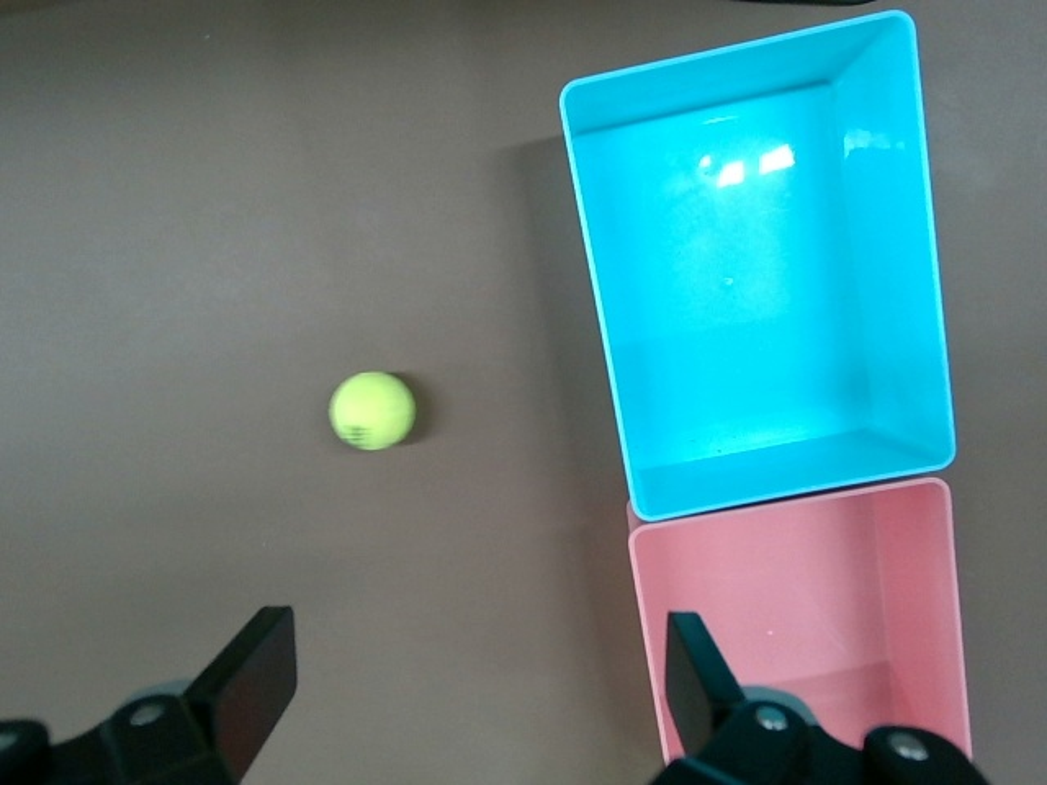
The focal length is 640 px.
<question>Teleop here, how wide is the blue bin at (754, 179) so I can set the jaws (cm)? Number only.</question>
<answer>25.2</answer>
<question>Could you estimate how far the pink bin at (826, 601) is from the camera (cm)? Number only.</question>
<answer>58.1</answer>
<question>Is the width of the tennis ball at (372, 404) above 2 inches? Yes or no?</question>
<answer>Yes</answer>
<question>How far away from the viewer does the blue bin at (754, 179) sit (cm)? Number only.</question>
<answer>53.3</answer>
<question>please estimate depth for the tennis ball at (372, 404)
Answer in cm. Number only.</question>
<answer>52.9</answer>
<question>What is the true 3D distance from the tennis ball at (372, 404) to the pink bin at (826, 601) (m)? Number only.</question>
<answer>0.448</answer>
